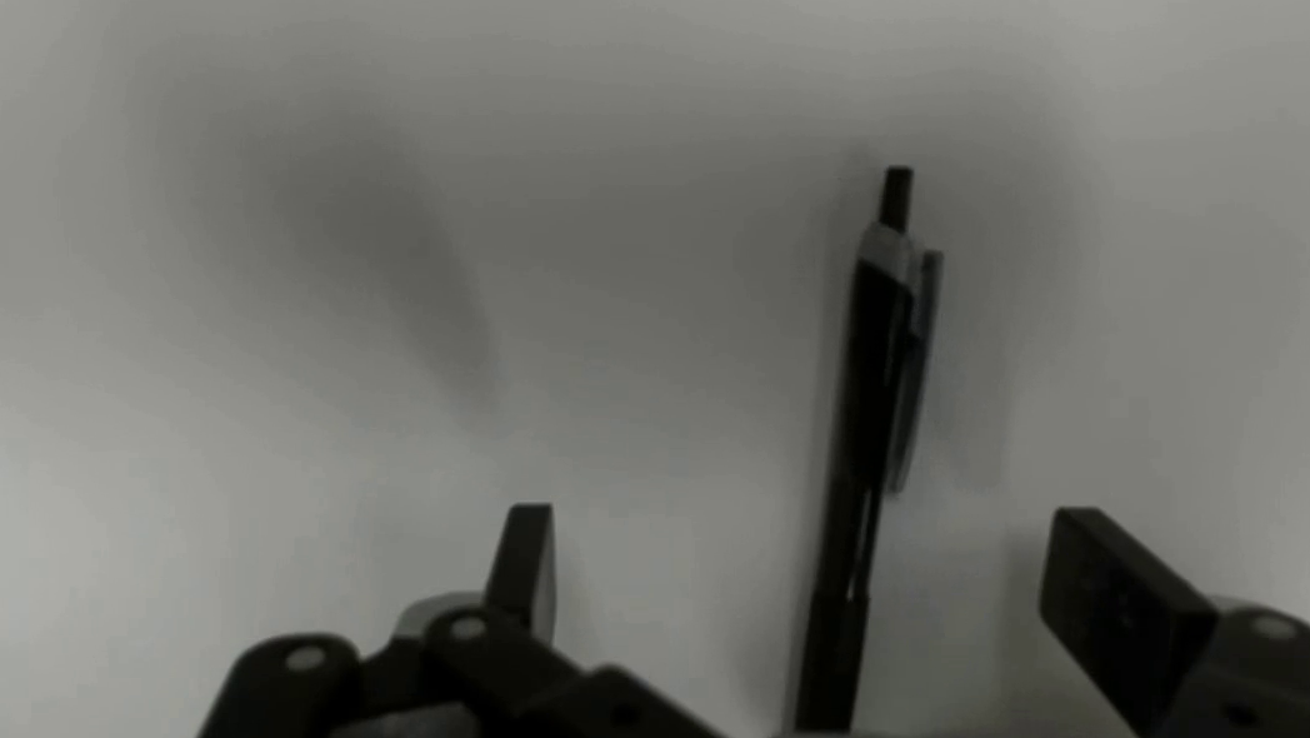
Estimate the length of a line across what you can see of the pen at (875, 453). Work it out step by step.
True size: about 1.5 cm
Endpoints: (832, 447), (909, 458)
Apparent size = sqrt((909 - 832)^2 + (458 - 447)^2) = 78 px
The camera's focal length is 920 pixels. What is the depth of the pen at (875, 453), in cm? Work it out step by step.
Depth = focal length * true size / apparent size = 920 * 1.5 / 78 = 17.7 cm
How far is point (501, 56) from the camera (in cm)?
16.5
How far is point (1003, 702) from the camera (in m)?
0.196
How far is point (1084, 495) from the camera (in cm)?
18.0
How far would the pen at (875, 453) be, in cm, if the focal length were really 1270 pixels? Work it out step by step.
Depth = focal length * true size / apparent size = 1270 * 1.5 / 78 = 24.4 cm
